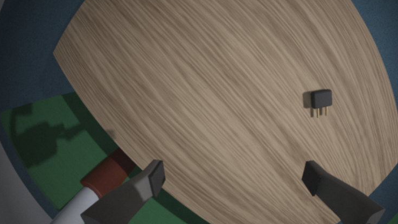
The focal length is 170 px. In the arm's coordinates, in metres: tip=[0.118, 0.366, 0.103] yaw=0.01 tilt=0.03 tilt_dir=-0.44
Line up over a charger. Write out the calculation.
Charger: at (321, 100)
Spot straight below the gripper: (226, 115)
Offset right in the image ≈ 0.158 m
Offset up in the image ≈ 0.032 m
Image right, in the arm's axes = (cos(yaw), sin(yaw)) = (cos(0.01), sin(0.01)) = (1.000, 0.010)
Image up, in the arm's axes = (-sin(yaw), cos(yaw)) = (-0.010, 1.000)
Move = offset right · image right + offset up · image up = 0.158 · (1.000, 0.010) + 0.032 · (-0.010, 1.000) = (0.158, 0.034) m
New position = tip + move = (0.118, 0.366) + (0.158, 0.034) = (0.276, 0.400) m
Length of the move = √(0.158² + 0.034²) = 0.162 m
Lined up before moving (within 0.02 m)? 0.162 ≥ 0.02, so no
